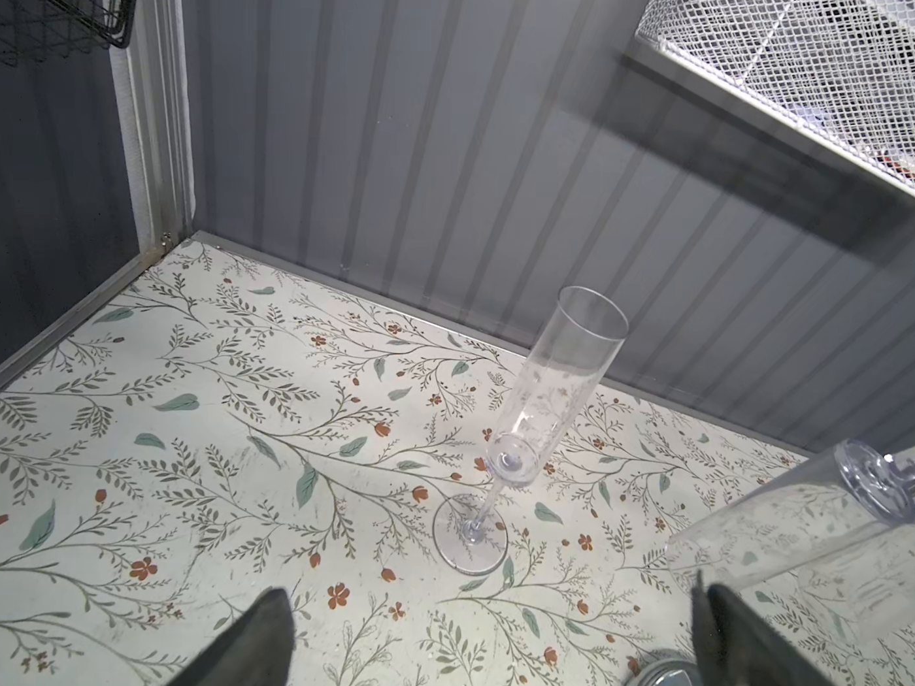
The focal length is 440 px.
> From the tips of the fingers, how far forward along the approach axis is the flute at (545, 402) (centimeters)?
17.2 centimeters
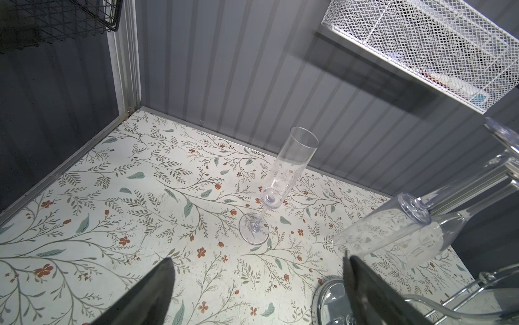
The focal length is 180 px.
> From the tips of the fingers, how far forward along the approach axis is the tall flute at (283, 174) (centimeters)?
18.3 centimeters
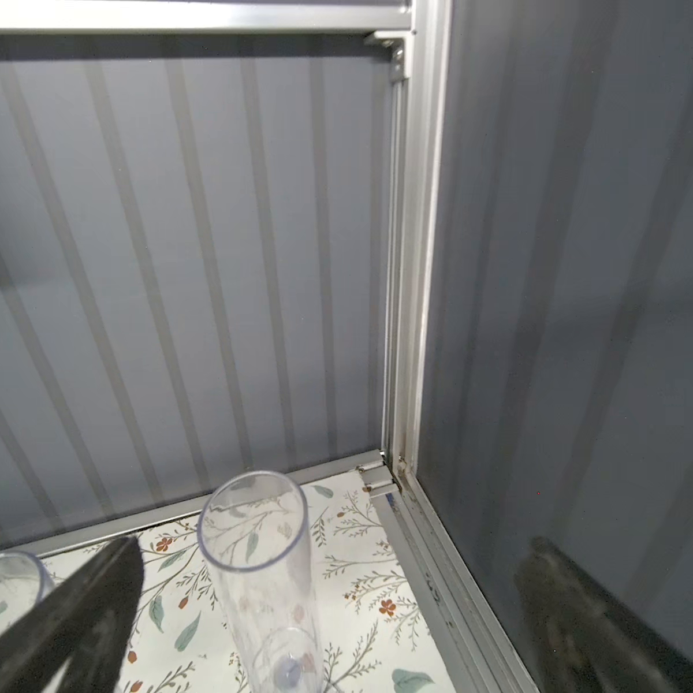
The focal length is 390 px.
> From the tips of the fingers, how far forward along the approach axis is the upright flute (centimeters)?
3.7 centimeters
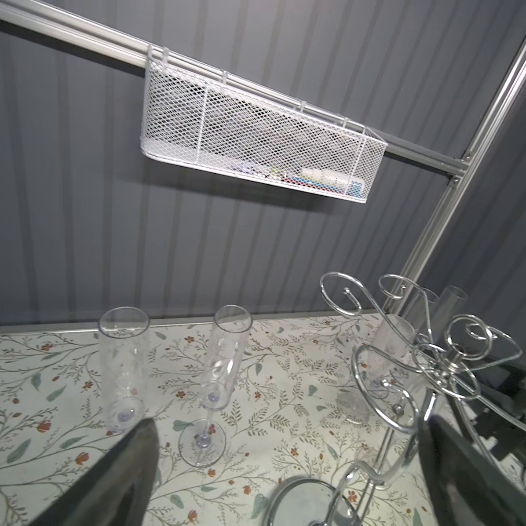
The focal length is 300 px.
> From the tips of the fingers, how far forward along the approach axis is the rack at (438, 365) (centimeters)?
12.5 centimeters
